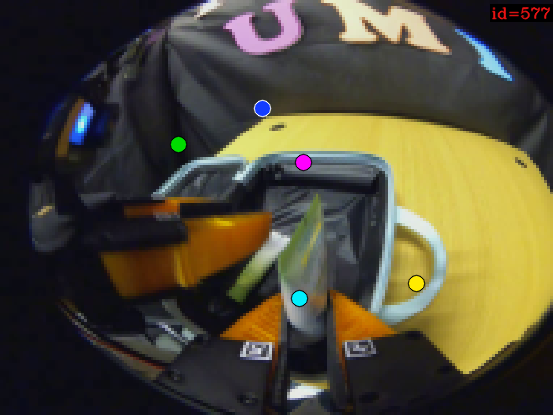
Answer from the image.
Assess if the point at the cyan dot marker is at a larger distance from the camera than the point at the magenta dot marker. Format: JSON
{"estimate": false}
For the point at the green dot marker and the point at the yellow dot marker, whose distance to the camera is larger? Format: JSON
{"estimate": "point at the green dot marker"}
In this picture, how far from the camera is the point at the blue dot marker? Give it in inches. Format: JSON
{"estimate_in": 26.3}
